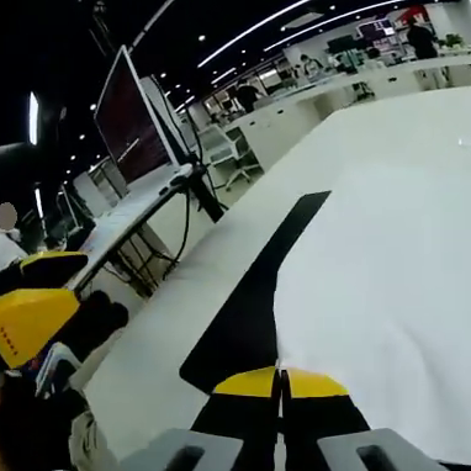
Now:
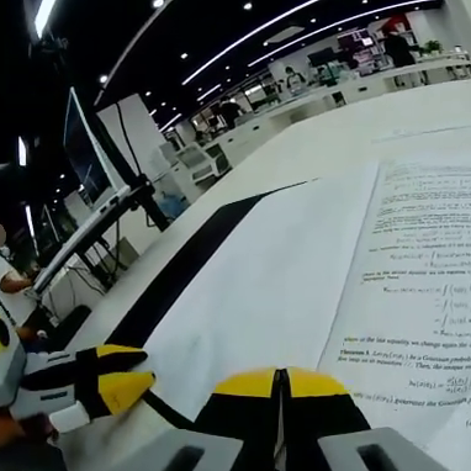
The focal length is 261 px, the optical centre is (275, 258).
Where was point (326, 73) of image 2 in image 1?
[345, 60]
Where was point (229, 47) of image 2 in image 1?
[248, 31]
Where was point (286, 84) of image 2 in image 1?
[303, 70]
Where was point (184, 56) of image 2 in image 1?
[202, 37]
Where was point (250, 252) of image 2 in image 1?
[400, 256]
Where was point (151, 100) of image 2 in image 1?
[166, 82]
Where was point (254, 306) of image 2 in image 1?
[450, 322]
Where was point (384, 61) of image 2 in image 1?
[402, 50]
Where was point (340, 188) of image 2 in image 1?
[469, 195]
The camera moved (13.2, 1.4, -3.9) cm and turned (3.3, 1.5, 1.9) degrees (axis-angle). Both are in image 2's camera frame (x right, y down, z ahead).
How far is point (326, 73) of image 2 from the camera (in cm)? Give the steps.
In image 1: (345, 60)
Lens distortion: too large to triangulate
Depth by eye ≈ 448.5 cm
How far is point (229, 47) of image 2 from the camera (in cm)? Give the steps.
In image 1: (248, 31)
Lens distortion: too large to triangulate
Depth by eye ≈ 397.4 cm
